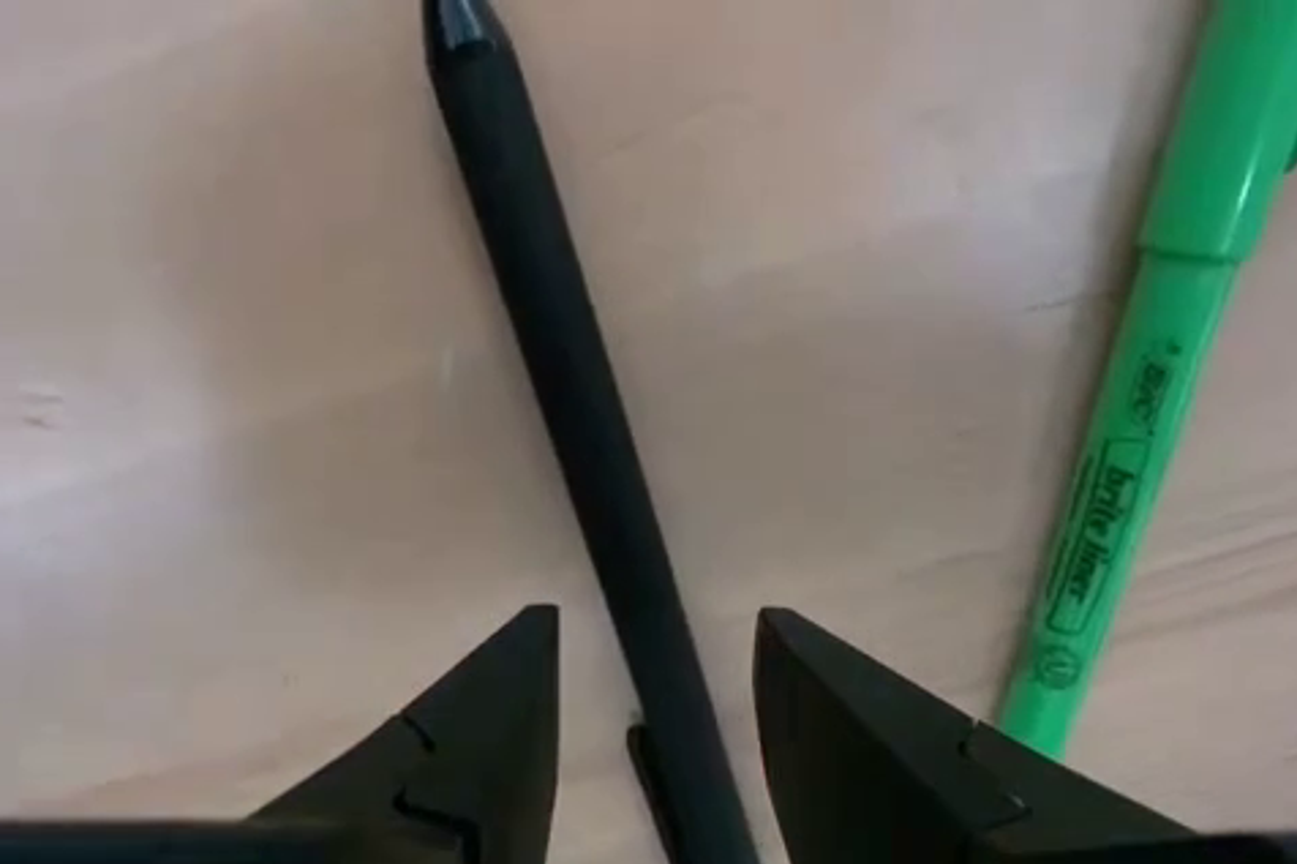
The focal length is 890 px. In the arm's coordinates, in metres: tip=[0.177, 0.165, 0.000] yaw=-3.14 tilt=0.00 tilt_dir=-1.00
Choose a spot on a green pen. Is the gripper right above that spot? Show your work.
Green pen: at (1156, 410)
Where the gripper would land: (666, 605)
Offset right in the image ≈ 0.058 m
Offset up in the image ≈ 0.029 m
Image right, in the arm's axes = (cos(yaw), sin(yaw)) = (cos(-3.14), sin(-3.14)) = (-1.000, -0.002)
Image up, in the arm's axes = (-sin(yaw), cos(yaw)) = (0.002, -1.000)
Move = offset right · image right + offset up · image up = 0.058 · (-1.000, -0.002) + 0.029 · (0.002, -1.000) = (-0.058, -0.029) m
New position = tip + move = (0.177, 0.165) + (-0.058, -0.029) = (0.119, 0.136) m
Length of the move = √((-0.058)² + (-0.029)²) = 0.065 m
Lined up (within 0.02 m)? 0.065 ≥ 0.02, so no
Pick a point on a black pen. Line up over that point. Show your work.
Black pen: at (587, 448)
Where the gripper would land: (666, 605)
Offset right in the image ≈ -0.010 m
Offset up in the image ≈ 0.023 m
Image right, in the arm's axes = (cos(yaw), sin(yaw)) = (cos(-3.14), sin(-3.14)) = (-1.000, -0.002)
Image up, in the arm's axes = (-sin(yaw), cos(yaw)) = (0.002, -1.000)
Move = offset right · image right + offset up · image up = -0.010 · (-1.000, -0.002) + 0.023 · (0.002, -1.000) = (0.010, -0.023) m
New position = tip + move = (0.177, 0.165) + (0.010, -0.023) = (0.187, 0.142) m
Length of the move = √(0.010² + (-0.023)²) = 0.025 m
Lined up already (within 0.02 m)? 0.025 ≥ 0.02, so no
